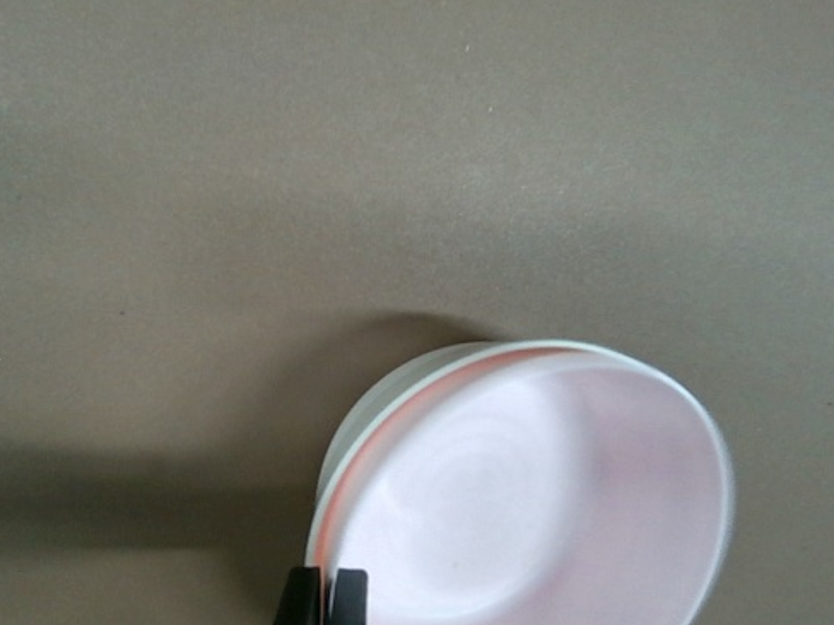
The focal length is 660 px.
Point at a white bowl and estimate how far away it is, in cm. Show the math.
Position in the image: (528, 492)
Edges: (323, 462), (721, 562)
Span in pixels = √((721 − 323)² + (562 − 462)²) = 410 px
Physical span ≈ 11.7 cm
Depth = focal length × physical span / span in pixels = 660 × 11.7 / 410 = 18.8 cm
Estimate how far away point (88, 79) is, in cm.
15.6
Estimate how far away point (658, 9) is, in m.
0.186
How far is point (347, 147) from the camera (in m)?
0.175
